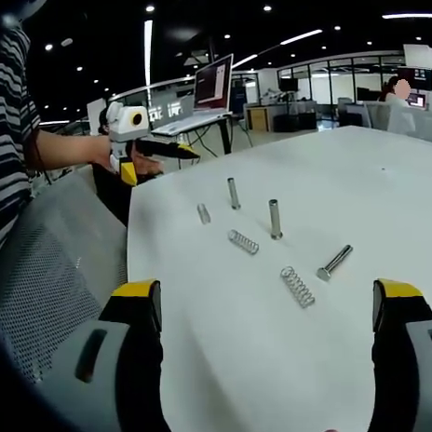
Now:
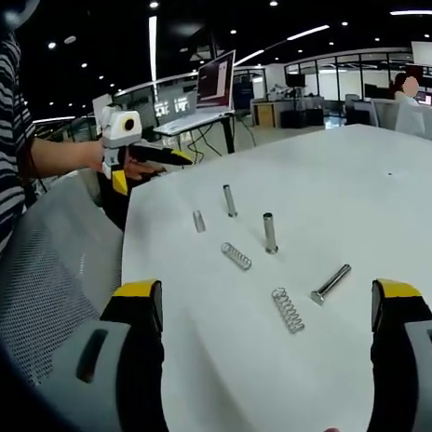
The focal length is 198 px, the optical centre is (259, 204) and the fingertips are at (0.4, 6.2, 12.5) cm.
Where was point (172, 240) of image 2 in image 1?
[177, 233]
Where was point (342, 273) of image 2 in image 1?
[344, 253]
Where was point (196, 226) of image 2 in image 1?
[201, 218]
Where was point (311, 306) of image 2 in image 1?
[318, 284]
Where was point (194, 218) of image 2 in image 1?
[198, 211]
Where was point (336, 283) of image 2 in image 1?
[341, 261]
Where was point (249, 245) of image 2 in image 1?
[255, 232]
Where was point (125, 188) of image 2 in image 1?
[134, 179]
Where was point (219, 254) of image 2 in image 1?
[225, 242]
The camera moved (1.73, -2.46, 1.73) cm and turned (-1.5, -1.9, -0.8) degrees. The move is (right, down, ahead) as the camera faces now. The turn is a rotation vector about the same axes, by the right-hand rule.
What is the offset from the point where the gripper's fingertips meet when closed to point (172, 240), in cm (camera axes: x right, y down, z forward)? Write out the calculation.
Same point in image 1: (177, 233)
Lens distortion: too large to triangulate
Estimated depth ~ 32.1 cm
Right of the camera ~ -15.3 cm
Down from the camera ~ 6.4 cm
From the fingertips = (right, down, depth) - fingertips = (-15.3, 6.4, 32.1) - (0.4, 6.2, 12.5) = (-15.7, 0.2, 19.6) cm
Would closing now pinch that exact spot? no
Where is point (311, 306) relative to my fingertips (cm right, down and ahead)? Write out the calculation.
Same point in image 1: (318, 284)
Lens distortion: too large to triangulate
Estimated depth ~ 18.7 cm
Right of the camera ~ 5.6 cm
Down from the camera ~ 11.0 cm
From the fingertips = (right, down, depth) - fingertips = (5.6, 11.0, 18.7) - (0.4, 6.2, 12.5) = (5.2, 4.8, 6.2) cm
Would closing now pinch that exact spot? no
